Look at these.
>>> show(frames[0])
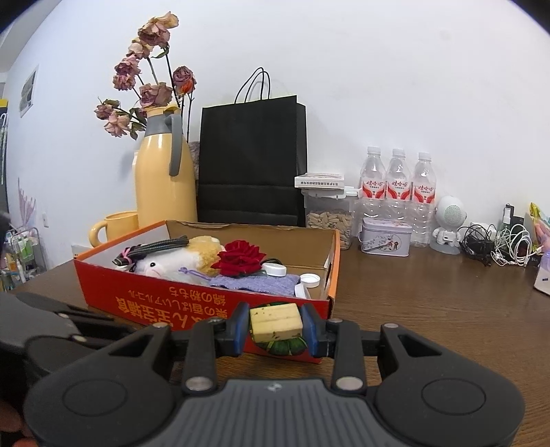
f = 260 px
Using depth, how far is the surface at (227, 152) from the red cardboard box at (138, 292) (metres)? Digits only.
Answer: 0.427
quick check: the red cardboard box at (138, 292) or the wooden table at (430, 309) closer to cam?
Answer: red cardboard box
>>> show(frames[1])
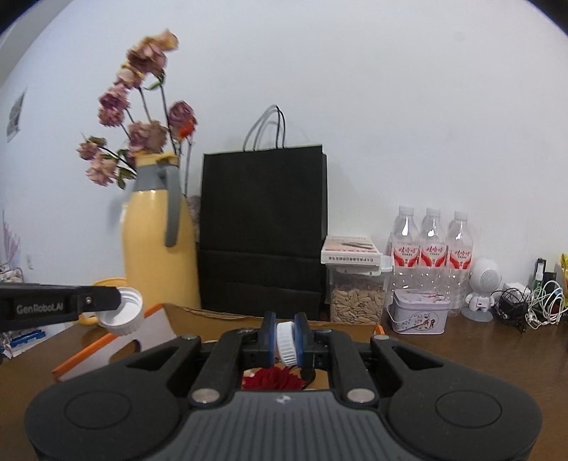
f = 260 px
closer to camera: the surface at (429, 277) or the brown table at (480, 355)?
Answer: brown table at (480, 355)
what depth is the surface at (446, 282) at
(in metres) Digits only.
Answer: 0.471
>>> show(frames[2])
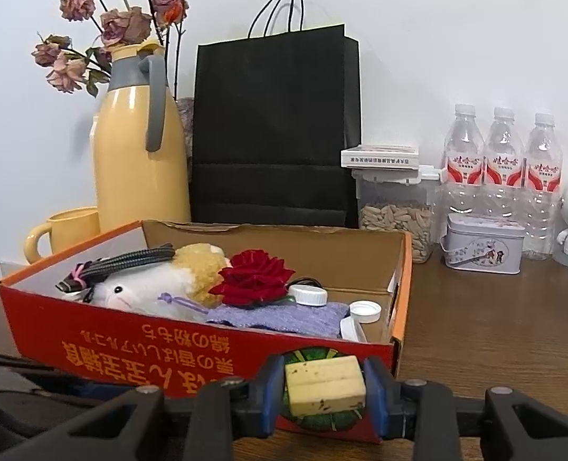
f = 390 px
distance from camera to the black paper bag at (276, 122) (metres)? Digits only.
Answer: 0.561
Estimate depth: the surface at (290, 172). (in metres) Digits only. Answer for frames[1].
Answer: 0.456
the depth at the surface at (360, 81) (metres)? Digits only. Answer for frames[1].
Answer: 0.484
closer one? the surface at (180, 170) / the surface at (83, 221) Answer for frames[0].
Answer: surface at (180, 170)
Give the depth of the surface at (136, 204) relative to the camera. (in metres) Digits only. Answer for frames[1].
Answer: 0.391
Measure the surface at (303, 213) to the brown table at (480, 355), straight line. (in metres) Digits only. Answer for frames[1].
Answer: 0.403
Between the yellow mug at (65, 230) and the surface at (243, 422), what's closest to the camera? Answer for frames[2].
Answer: surface at (243, 422)
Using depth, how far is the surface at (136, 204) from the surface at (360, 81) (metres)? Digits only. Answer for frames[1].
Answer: 0.531
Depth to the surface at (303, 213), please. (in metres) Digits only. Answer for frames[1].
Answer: 0.461
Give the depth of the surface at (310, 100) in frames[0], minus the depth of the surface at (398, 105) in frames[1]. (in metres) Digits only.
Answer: 0.094
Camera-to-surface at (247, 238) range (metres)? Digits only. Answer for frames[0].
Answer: 0.439
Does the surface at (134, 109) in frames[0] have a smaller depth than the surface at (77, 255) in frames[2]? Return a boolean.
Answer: False
